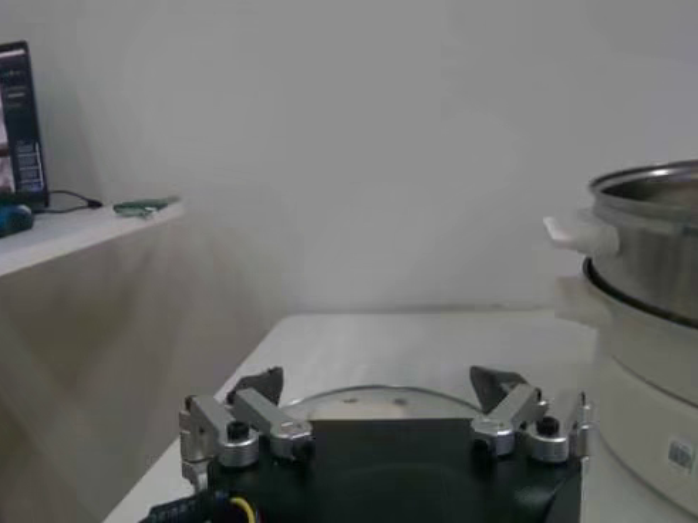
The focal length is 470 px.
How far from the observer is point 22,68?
0.74 metres

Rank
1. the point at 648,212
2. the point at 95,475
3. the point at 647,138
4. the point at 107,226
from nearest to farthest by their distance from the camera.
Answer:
the point at 648,212 → the point at 107,226 → the point at 647,138 → the point at 95,475

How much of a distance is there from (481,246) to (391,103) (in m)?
0.25

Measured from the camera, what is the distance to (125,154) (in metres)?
0.80

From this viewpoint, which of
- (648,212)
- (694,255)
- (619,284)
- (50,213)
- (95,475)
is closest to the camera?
(694,255)

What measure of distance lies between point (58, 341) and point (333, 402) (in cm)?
72.9

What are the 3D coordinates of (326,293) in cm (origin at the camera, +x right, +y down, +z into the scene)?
(-3.8, 5.3, 78.2)

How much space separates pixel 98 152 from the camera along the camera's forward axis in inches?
32.15

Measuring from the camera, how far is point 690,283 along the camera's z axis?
28.2 centimetres

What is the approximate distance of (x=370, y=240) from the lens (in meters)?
0.74

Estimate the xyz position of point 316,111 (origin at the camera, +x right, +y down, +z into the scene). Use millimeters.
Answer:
(-49, -225, 710)

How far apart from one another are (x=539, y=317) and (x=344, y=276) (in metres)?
0.30

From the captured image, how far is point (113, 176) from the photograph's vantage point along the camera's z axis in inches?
32.37

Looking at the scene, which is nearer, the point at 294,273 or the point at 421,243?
the point at 421,243

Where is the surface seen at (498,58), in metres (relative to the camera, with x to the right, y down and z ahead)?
(0.201, -0.272, 0.632)

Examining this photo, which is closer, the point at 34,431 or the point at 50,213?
the point at 50,213

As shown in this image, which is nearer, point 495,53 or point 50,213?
point 495,53

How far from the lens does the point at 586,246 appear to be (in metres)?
0.34

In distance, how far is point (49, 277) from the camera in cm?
91.5

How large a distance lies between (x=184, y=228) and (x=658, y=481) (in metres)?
0.73

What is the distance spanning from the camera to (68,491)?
3.504 feet

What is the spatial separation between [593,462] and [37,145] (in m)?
0.87

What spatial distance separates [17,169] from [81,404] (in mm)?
506
